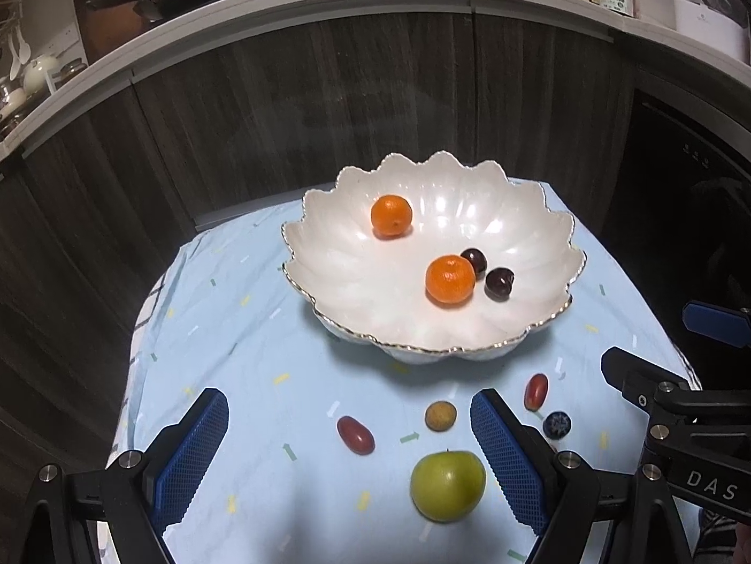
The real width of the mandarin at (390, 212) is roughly 4.7 centimetres.
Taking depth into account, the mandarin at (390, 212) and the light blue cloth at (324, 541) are 31.7 centimetres apart.
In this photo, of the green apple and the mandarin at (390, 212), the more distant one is the mandarin.
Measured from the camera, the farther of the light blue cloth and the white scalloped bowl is the white scalloped bowl.
